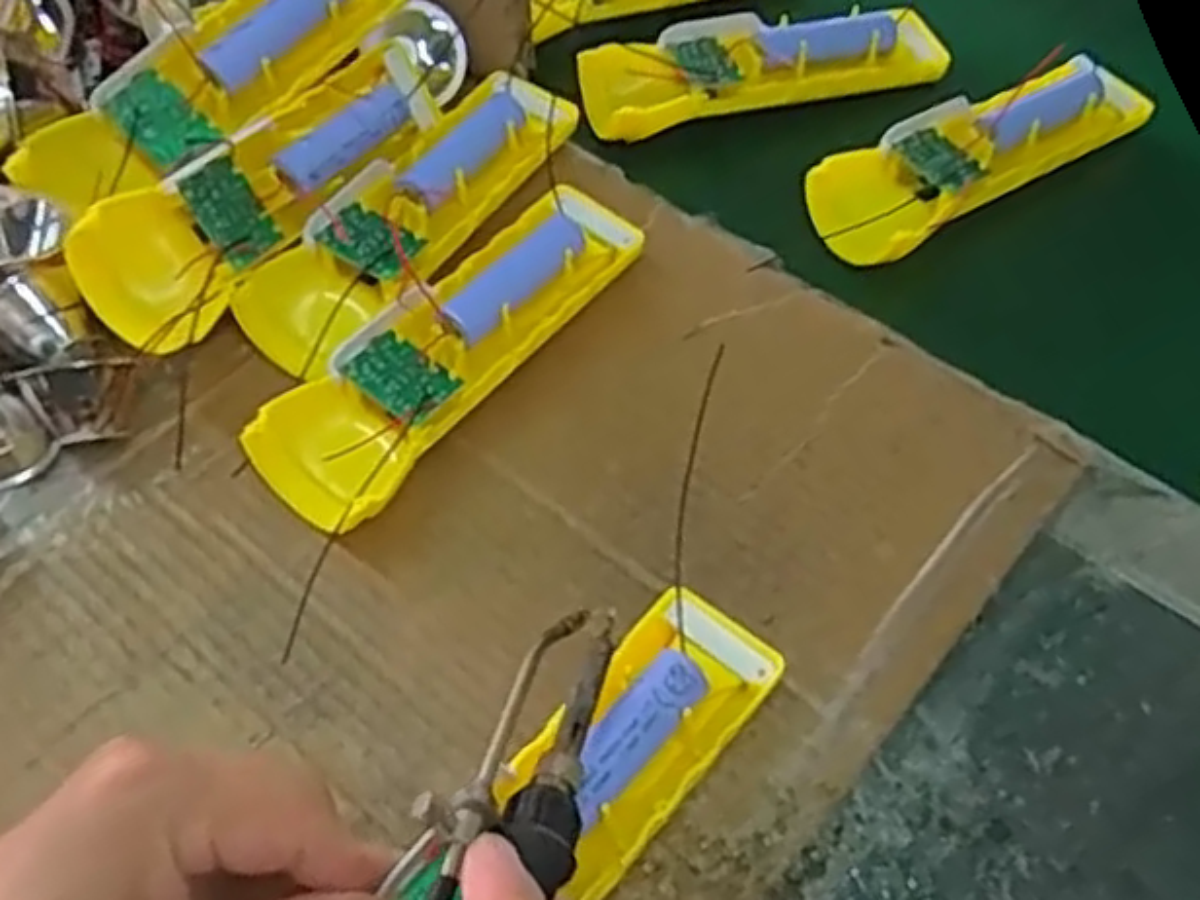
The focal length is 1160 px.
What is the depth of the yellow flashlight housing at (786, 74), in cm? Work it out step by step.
Endpoints: (581, 97), (931, 26)
Actual size ≈ 15.7 cm
Size in pixels = sqrt((931 - 581)^2 + (97 - 26)^2) = 357 px
Depth = focal length * actual size / size in pixels = 1160 * 15.7 / 357 = 51.0 cm
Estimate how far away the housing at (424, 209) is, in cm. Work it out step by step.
Endpoints: (257, 347), (546, 90)
Actual size ≈ 15.2 cm
Size in pixels = sqrt((546 - 257)^2 + (347 - 90)^2) = 387 px
Depth = focal length * actual size / size in pixels = 1160 * 15.2 / 387 = 45.6 cm
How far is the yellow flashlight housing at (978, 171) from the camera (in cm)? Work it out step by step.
Endpoints: (816, 232), (1123, 79)
Actual size ≈ 13.8 cm
Size in pixels = sqrt((1123 - 816)^2 + (232 - 79)^2) = 343 px
Depth = focal length * actual size / size in pixels = 1160 * 13.8 / 343 = 46.7 cm
